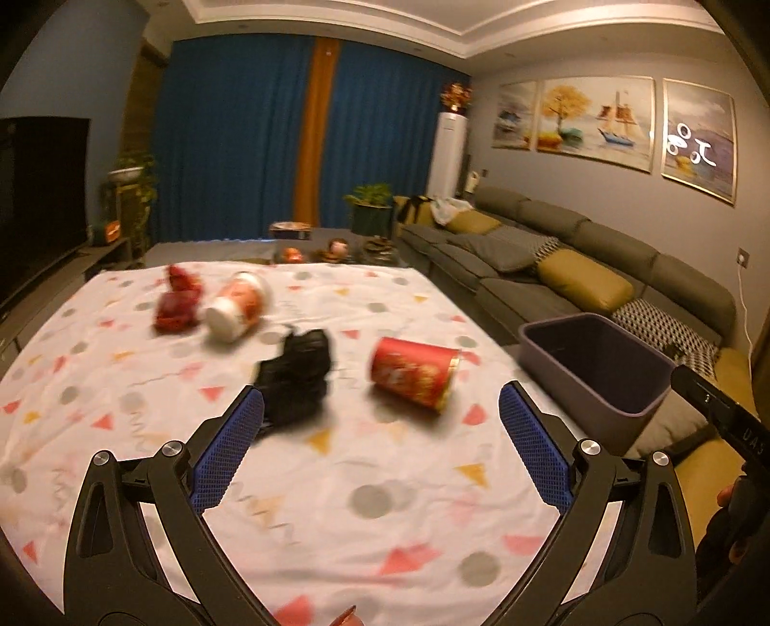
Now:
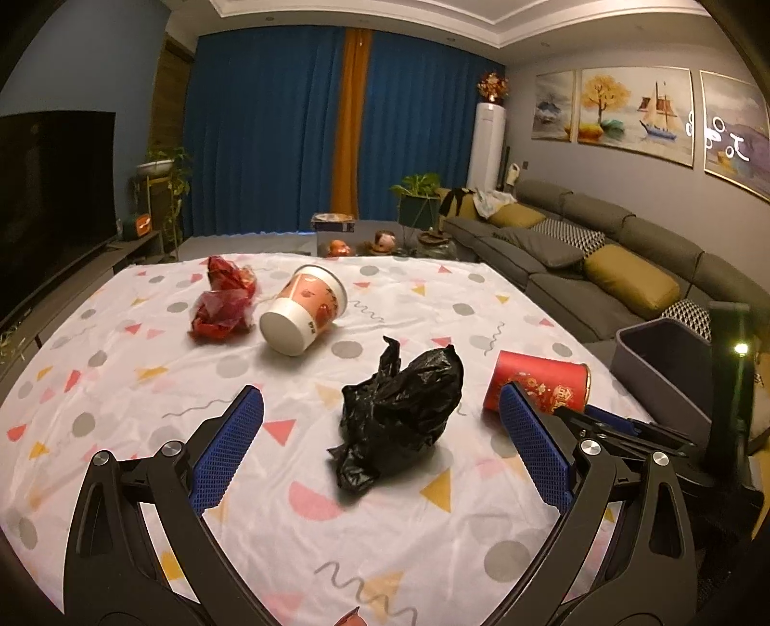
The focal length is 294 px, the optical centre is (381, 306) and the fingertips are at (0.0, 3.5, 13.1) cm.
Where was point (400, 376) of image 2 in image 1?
[286, 349]
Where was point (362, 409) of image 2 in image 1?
[264, 374]
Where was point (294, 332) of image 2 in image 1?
[227, 324]
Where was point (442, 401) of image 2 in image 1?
[315, 368]
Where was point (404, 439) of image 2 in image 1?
[290, 395]
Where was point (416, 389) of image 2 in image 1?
[294, 357]
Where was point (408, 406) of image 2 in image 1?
[290, 370]
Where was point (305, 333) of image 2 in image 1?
[235, 324]
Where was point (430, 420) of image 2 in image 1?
[310, 382]
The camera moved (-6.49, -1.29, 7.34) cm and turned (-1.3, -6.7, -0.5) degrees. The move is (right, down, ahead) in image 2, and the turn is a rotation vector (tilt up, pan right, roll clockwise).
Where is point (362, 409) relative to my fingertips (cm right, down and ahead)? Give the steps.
In image 1: (264, 374)
Lens distortion: too large to triangulate
Depth by eye ~ 18.6 cm
Right of the camera ~ -1.3 cm
Down from the camera ~ 6.8 cm
Offset = (right, down, depth) - fingertips = (-1.3, 6.8, 18.6) - (0.0, 3.5, 13.1) = (-1.3, 3.3, 5.5) cm
Would the fingertips close on that exact spot? no
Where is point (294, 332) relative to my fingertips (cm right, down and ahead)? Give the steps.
In image 1: (227, 324)
Lens distortion: too large to triangulate
Depth by eye ~ 25.6 cm
Right of the camera ~ -7.9 cm
Down from the camera ~ 2.4 cm
Offset = (right, down, depth) - fingertips = (-7.9, 2.4, 25.6) - (0.0, 3.5, 13.1) = (-7.9, -1.1, 12.5) cm
Would the fingertips close on that exact spot? no
